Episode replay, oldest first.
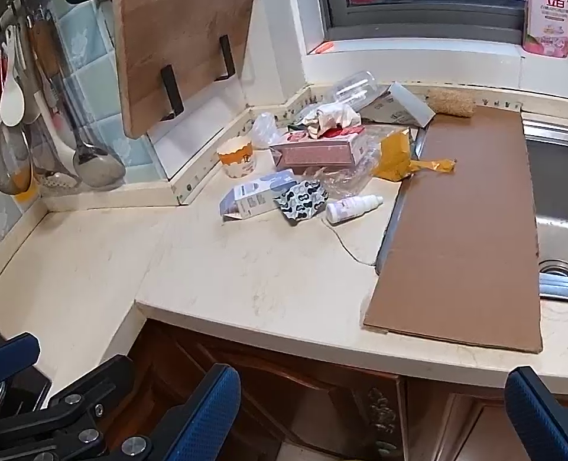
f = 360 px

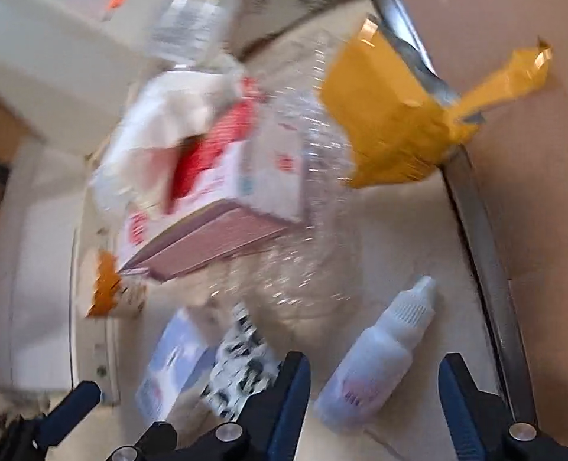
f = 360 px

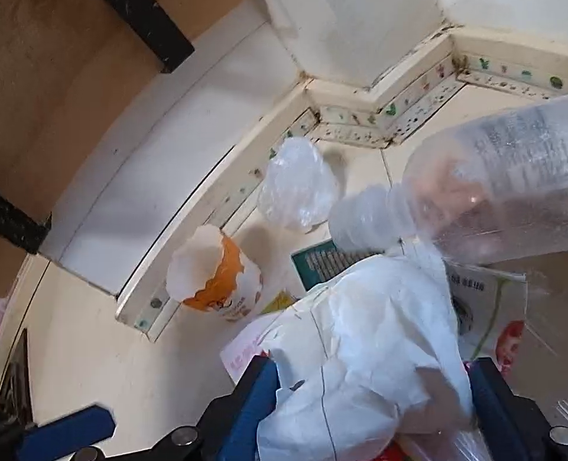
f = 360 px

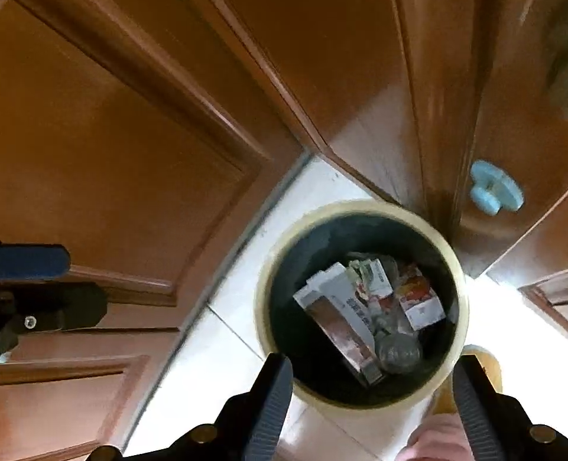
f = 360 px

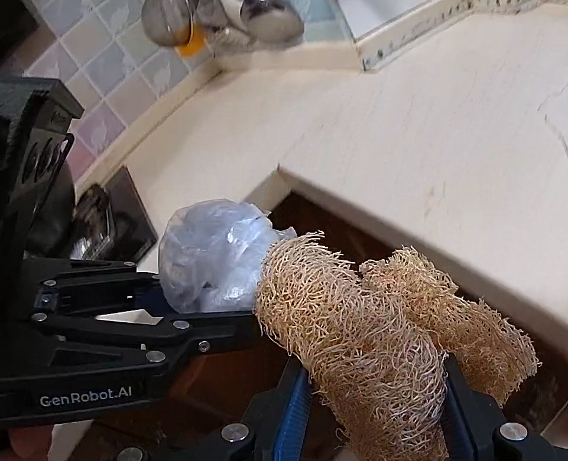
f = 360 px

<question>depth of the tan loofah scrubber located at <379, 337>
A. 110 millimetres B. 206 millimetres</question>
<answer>A</answer>
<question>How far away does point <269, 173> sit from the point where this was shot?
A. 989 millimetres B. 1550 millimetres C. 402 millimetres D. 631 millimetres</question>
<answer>C</answer>
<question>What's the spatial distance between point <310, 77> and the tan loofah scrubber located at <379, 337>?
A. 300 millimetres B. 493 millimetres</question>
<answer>B</answer>
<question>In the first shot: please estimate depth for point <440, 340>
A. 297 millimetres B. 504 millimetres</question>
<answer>A</answer>
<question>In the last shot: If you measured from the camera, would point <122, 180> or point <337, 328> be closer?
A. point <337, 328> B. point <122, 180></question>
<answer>A</answer>
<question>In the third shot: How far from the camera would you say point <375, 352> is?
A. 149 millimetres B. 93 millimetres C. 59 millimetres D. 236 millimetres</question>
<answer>B</answer>
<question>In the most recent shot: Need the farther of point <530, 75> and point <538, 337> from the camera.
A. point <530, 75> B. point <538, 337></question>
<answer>A</answer>
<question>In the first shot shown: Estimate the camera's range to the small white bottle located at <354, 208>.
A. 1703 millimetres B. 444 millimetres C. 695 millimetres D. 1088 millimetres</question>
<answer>B</answer>
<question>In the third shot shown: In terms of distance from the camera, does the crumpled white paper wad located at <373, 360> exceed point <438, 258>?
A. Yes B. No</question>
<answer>B</answer>
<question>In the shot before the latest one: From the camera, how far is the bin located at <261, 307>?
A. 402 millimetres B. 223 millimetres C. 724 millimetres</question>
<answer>A</answer>
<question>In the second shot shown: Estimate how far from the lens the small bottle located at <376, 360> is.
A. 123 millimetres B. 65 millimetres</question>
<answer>A</answer>
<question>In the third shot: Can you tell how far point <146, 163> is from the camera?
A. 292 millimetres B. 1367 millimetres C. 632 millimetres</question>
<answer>A</answer>
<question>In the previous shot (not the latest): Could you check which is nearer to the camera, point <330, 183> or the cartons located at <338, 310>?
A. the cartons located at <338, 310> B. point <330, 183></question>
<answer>A</answer>
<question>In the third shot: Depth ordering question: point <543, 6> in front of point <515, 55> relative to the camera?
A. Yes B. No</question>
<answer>A</answer>
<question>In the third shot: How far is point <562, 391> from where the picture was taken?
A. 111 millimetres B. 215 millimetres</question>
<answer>A</answer>
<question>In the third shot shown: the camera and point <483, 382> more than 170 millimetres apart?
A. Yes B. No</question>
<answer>B</answer>
